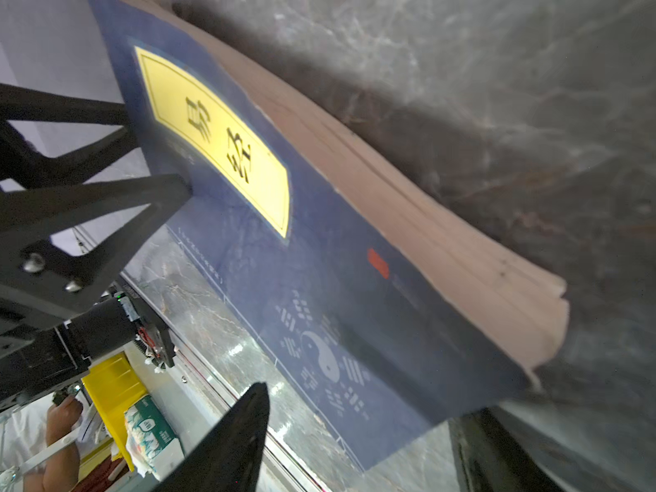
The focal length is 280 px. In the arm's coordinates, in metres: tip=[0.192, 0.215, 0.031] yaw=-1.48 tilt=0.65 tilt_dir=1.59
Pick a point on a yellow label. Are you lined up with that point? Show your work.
Yellow label: at (189, 109)
Going straight down, the gripper lands at: (374, 372)
Error right in the image ~ -0.083 m
Error up in the image ~ 0.083 m
Image right, in the arm's axes = (cos(yaw), sin(yaw)) = (cos(-1.48), sin(-1.48)) = (0.091, -0.996)
Image up, in the arm's axes = (-sin(yaw), cos(yaw)) = (0.996, 0.091)
Move = error right * image right + error up * image up = -0.083 * (0.091, -0.996) + 0.083 * (0.996, 0.091) = (0.075, 0.090) m
Target = tip + move = (0.192, 0.215) + (0.075, 0.090) = (0.267, 0.305) m
Distance to move = sqrt(0.075**2 + 0.090**2) = 0.117 m
Lined up (within 0.02 m)? 0.117 >= 0.02, so no
